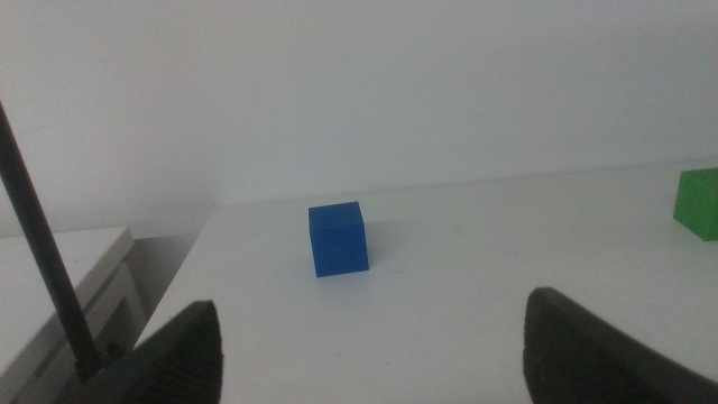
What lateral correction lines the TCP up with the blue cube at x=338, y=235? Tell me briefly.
Maybe 22 millimetres to the left.
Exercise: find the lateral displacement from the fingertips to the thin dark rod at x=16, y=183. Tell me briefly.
266 millimetres to the left, approximately.
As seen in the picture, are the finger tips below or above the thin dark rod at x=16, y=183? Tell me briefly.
In the picture, the finger tips are below the thin dark rod at x=16, y=183.
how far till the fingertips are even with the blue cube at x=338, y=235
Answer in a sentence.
The blue cube at x=338, y=235 is 326 millimetres ahead.
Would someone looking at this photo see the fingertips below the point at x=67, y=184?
Yes.
